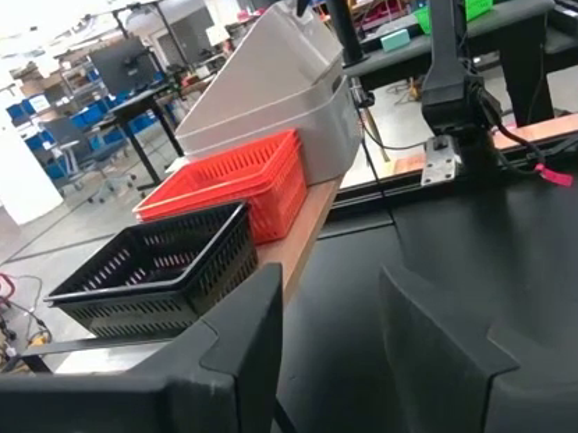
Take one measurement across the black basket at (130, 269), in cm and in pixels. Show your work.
Real size ≈ 16.5 cm
Opposite edges: (91, 331), (244, 204)
Apparent size = √((244 − 91)² + (331 − 204)²) = 199 px
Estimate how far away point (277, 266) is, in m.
0.10
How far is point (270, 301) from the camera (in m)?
0.08
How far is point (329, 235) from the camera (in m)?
0.70
